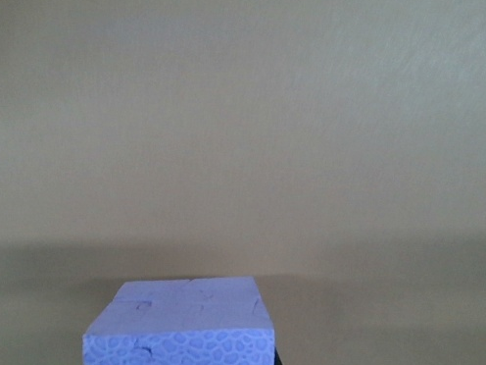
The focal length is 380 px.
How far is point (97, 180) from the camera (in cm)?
21.0
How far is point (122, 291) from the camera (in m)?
0.159
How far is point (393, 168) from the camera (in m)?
0.197
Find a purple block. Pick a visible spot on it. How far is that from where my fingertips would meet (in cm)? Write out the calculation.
Where the fingertips would meet: at (189, 352), depth ≈ 16.4 cm
Purple block: at (179, 350), depth ≈ 11.7 cm
Forward = object depth - fingertip depth = 11.7 - 16.4 = -4.7 cm
Right of the fingertips ≈ 0.0 cm
Down from the fingertips ≈ -1.8 cm
Distance = sqrt(forward^2 + right^2 + down^2) = sqrt((-4.7)^2 + 0.0^2 + (-1.8)^2) = 5.0 cm
